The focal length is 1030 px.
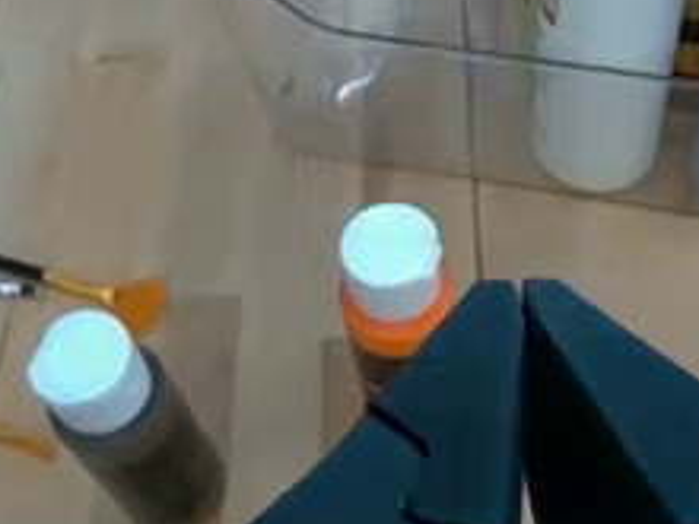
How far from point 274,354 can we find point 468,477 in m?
0.32

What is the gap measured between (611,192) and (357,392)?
0.12 m

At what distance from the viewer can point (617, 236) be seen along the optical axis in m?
0.39

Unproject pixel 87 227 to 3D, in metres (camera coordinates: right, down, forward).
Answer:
(-0.103, -0.015, 0.420)

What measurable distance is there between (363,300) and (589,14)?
0.11 meters

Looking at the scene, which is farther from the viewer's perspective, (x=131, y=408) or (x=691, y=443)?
(x=131, y=408)

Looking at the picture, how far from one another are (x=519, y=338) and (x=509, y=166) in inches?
12.07

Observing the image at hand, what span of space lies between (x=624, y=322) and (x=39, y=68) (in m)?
0.28

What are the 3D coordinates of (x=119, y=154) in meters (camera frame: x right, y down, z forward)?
(-0.095, -0.046, 0.438)

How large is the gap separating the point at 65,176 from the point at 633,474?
39.4 centimetres

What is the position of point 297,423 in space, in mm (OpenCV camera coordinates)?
(-17, 55, 365)

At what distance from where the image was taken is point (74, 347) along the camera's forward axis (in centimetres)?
27.6

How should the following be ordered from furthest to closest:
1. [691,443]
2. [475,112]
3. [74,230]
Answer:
[74,230] → [475,112] → [691,443]

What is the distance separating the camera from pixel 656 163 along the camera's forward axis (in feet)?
1.18

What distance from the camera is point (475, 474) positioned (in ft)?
0.22

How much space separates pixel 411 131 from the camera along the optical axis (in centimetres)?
38.9

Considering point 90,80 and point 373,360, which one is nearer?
point 373,360

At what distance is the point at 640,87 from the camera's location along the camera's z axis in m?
0.31

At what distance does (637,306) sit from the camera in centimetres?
37.0

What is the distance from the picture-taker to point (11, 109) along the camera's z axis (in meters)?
0.46

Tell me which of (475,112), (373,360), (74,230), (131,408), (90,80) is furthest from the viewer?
(90,80)

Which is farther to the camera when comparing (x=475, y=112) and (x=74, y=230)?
(x=74, y=230)

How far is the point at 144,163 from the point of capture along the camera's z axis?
433 millimetres
